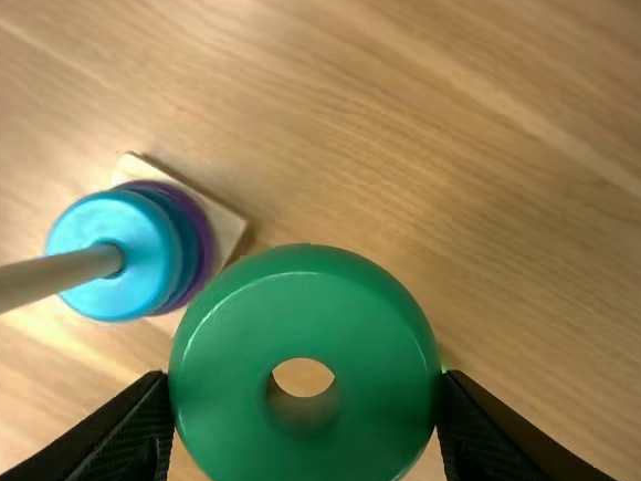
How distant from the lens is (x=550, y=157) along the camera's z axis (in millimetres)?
277

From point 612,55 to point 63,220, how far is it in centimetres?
32.9

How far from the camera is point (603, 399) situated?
296 mm

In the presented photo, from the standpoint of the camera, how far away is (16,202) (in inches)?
10.50

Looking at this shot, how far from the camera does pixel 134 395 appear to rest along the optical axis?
80 mm

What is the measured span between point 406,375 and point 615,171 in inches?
10.68

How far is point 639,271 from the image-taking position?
0.288 metres

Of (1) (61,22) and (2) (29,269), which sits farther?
(1) (61,22)

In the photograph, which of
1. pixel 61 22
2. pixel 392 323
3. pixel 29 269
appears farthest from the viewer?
pixel 61 22

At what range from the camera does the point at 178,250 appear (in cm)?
20.5

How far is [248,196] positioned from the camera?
0.894ft

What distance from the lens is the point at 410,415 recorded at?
0.277ft

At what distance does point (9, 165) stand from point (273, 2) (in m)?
0.197

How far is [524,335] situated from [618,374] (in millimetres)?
71

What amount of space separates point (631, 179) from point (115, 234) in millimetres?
309

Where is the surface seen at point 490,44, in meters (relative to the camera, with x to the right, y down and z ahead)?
(0.105, -0.122, 0.269)

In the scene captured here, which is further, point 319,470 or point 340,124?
point 340,124

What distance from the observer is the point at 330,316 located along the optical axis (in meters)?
0.080

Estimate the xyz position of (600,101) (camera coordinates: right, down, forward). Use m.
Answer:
(0.177, -0.088, 0.275)

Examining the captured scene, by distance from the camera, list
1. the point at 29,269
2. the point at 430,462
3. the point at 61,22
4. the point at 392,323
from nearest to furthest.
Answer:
the point at 392,323 < the point at 29,269 < the point at 61,22 < the point at 430,462

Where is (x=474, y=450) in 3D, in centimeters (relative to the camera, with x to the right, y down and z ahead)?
(2.8, 3.8, 7.9)

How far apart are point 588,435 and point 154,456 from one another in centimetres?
31.7

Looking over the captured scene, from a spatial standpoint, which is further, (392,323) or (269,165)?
(269,165)
